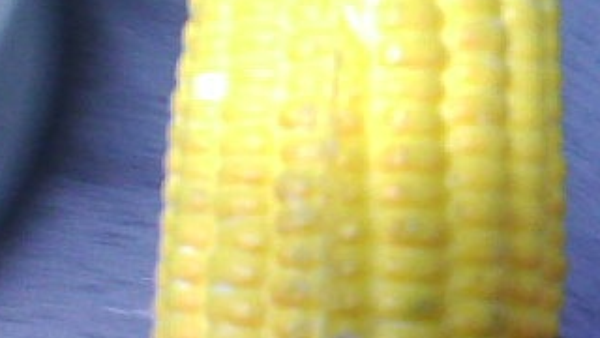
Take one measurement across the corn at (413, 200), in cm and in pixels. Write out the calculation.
Physical size ≈ 4.6 cm
Edge pixels: (165, 200), (563, 200)
Size in pixels = 563 - 165 = 398 px
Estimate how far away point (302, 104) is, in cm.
9.6
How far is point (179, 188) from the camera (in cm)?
10.2
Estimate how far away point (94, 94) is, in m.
0.342
